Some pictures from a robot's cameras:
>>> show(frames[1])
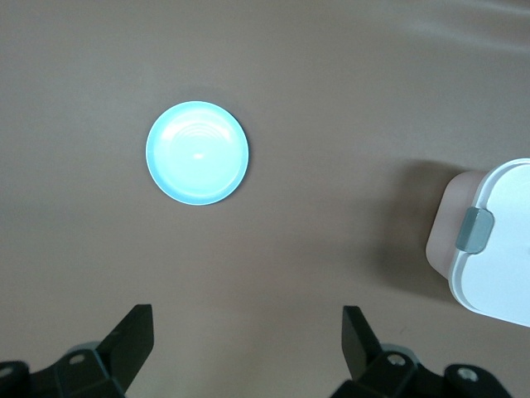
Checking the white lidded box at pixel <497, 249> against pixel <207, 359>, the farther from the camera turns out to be pixel <207, 359>.
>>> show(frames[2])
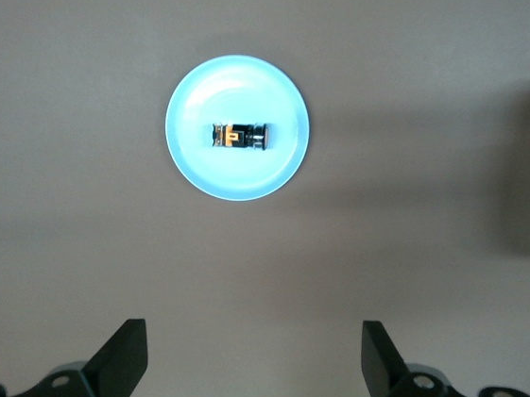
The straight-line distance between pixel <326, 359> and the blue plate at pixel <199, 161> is 14.6 in.
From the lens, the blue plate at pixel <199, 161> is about 19.6 in away.
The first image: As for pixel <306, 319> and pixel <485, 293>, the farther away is pixel <306, 319>.
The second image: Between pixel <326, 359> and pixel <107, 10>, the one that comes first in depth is pixel <107, 10>.
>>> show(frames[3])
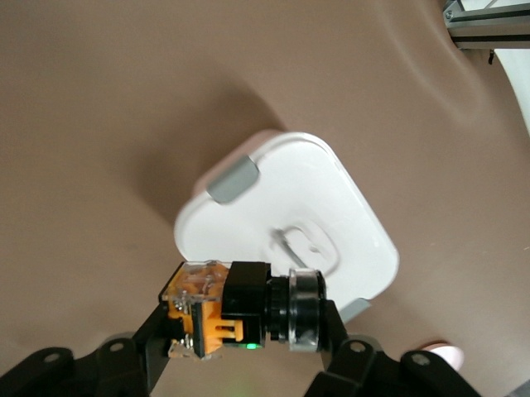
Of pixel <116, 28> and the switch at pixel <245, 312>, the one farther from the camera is pixel <116, 28>.
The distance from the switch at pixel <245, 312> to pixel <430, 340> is 37.4 in.
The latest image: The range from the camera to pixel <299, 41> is 18.8 in.
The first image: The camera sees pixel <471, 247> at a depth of 18.0 in.
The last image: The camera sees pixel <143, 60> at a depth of 17.5 in.
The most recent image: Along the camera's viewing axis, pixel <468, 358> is 38.1 in out.
